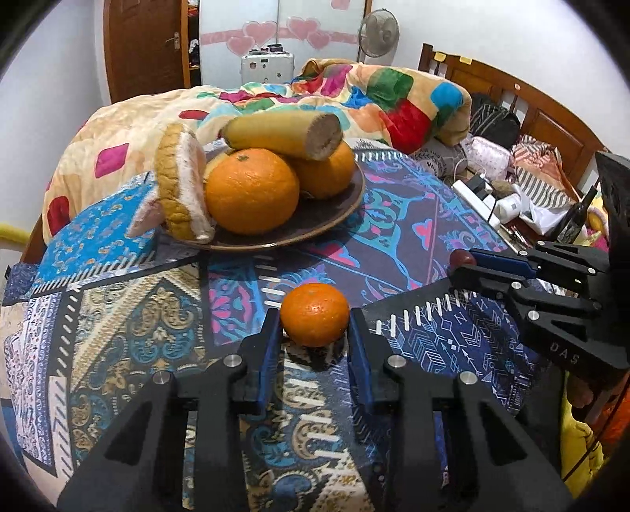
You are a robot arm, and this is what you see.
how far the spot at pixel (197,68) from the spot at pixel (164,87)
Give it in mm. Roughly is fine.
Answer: Approximately 657 millimeters.
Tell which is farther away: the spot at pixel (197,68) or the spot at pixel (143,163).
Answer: Looks like the spot at pixel (197,68).
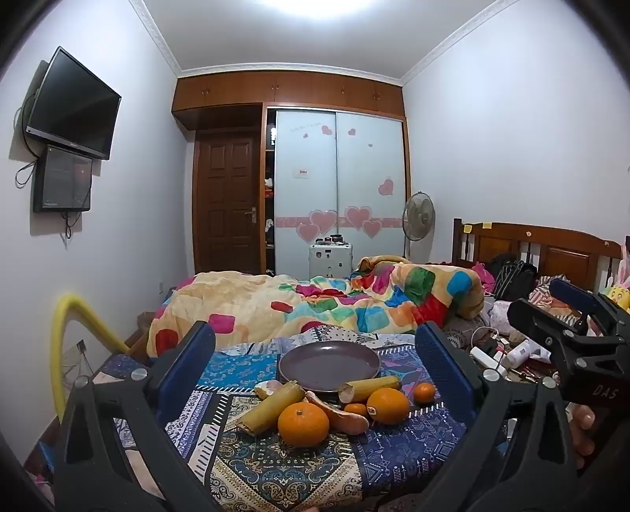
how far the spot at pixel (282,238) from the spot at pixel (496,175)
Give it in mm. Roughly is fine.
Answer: Approximately 1912 millimeters.
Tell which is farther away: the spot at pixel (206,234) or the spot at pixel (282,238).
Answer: Looks like the spot at pixel (206,234).
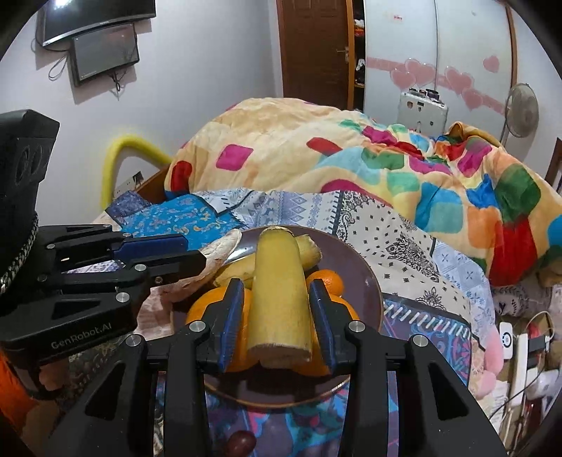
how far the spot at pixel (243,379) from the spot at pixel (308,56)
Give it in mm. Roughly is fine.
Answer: Approximately 2725 millimeters.
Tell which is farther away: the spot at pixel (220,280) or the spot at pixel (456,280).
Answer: Looks like the spot at pixel (456,280).
